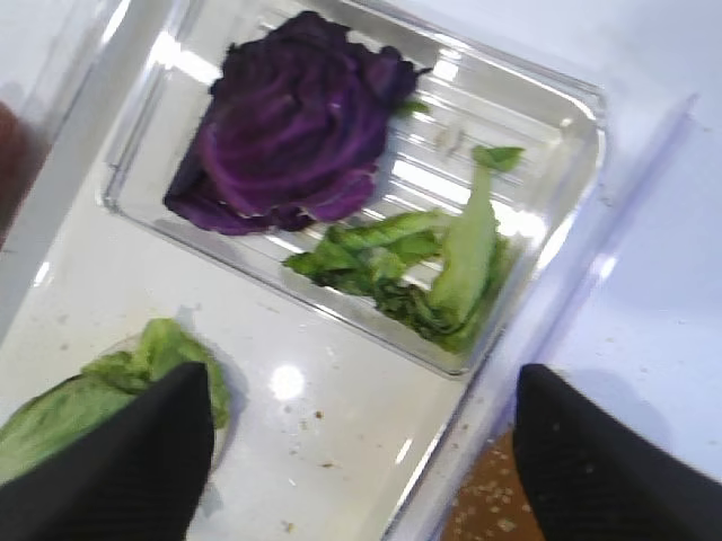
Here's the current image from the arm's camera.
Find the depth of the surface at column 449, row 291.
269 mm
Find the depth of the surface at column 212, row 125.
278 mm
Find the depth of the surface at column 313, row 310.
298 mm
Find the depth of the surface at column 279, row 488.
302 mm
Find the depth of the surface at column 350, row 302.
295 mm
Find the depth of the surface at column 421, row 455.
290 mm
